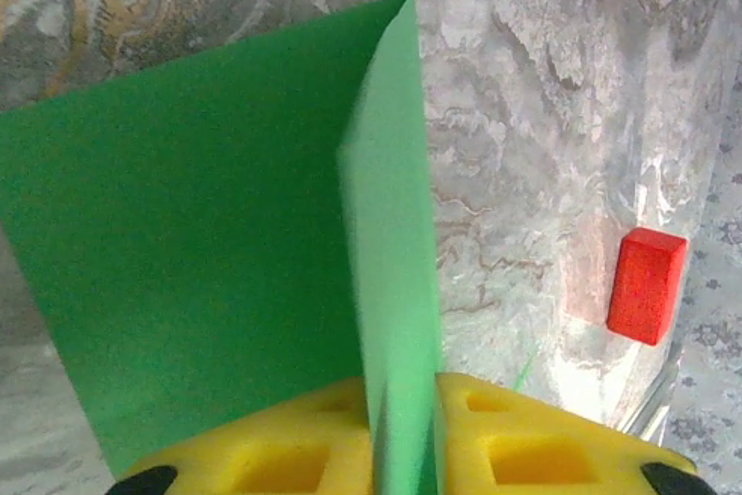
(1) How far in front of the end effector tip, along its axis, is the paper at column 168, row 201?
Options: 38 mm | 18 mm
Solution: 18 mm
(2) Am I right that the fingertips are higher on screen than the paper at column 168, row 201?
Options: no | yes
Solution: no
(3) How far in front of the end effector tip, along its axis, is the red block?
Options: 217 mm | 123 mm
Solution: 217 mm
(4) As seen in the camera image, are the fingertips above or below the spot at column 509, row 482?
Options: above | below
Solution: above
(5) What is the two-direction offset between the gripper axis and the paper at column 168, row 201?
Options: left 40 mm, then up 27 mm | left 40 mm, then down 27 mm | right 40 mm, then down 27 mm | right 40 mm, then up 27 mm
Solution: left 40 mm, then up 27 mm
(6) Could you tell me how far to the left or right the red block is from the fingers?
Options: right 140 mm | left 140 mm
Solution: right 140 mm
